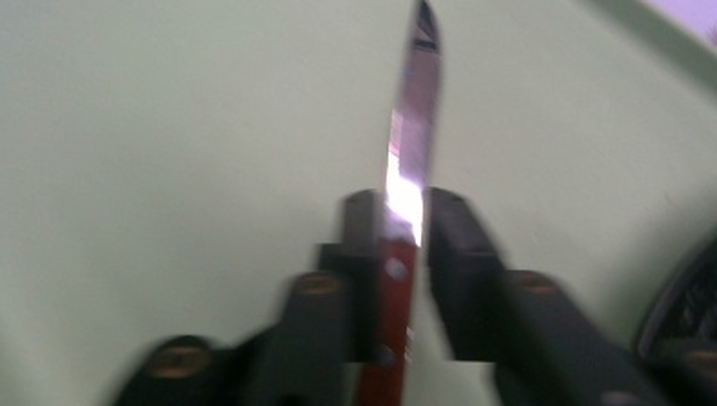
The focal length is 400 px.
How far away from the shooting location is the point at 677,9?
15.1 cm

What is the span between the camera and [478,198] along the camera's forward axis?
14.0 cm

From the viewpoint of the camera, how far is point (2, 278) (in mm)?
148

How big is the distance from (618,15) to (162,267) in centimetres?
19.6

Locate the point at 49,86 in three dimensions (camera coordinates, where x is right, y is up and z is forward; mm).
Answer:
(-130, 50, 167)

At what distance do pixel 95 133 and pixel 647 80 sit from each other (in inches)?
8.45

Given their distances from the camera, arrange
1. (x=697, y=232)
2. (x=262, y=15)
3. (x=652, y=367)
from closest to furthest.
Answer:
(x=652, y=367) < (x=697, y=232) < (x=262, y=15)

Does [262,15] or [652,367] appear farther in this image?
[262,15]

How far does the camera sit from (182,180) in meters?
0.151

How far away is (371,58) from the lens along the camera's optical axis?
156mm

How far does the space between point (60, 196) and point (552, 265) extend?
0.184m

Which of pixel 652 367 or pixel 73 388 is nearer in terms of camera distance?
pixel 652 367

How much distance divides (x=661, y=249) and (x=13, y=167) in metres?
0.244

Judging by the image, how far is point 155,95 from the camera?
16.1 cm

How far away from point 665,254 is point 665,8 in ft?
0.323

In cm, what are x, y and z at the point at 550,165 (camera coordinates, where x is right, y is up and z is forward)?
(6.9, 1.3, 14.0)

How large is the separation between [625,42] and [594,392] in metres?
0.150

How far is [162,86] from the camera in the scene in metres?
0.162

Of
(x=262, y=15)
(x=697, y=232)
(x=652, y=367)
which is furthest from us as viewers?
(x=262, y=15)

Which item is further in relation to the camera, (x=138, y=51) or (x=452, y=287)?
(x=138, y=51)

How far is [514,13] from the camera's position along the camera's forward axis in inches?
6.10

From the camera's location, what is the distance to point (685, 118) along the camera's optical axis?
139mm

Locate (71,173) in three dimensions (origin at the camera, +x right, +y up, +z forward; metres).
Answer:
(-0.113, 0.012, 0.156)
